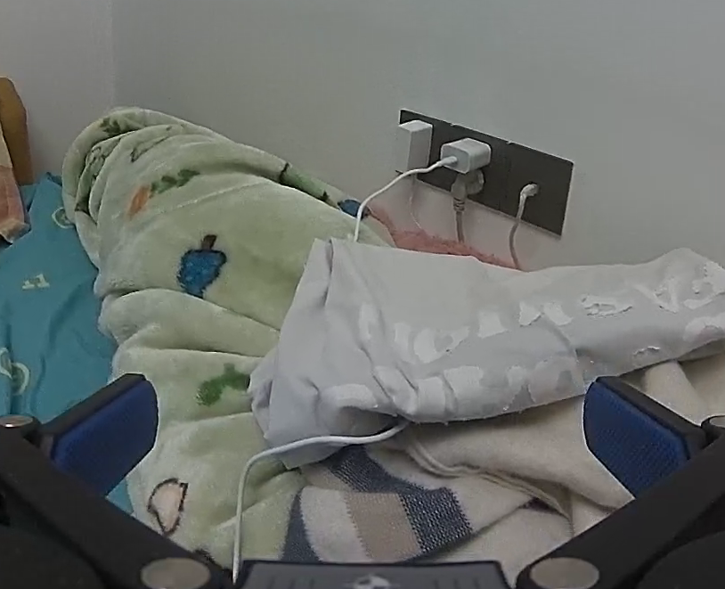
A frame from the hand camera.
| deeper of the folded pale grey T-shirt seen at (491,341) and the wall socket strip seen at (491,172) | the wall socket strip |
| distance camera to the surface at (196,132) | 90.0 centimeters |
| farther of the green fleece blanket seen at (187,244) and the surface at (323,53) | the surface at (323,53) |
